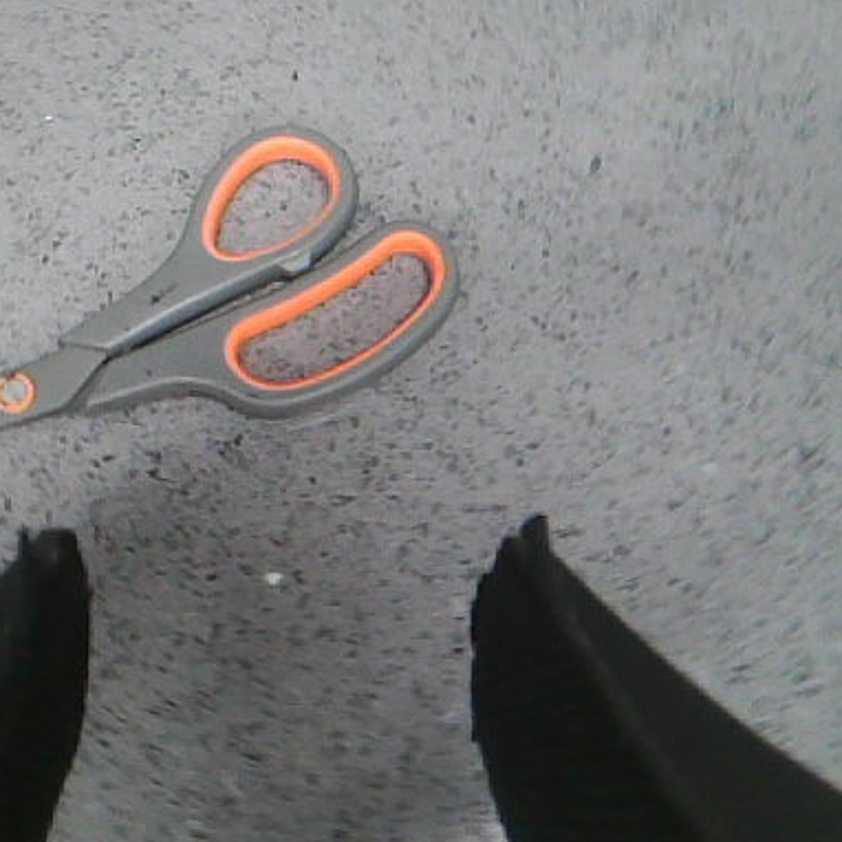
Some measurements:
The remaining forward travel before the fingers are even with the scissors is 17 cm.
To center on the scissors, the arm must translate left.
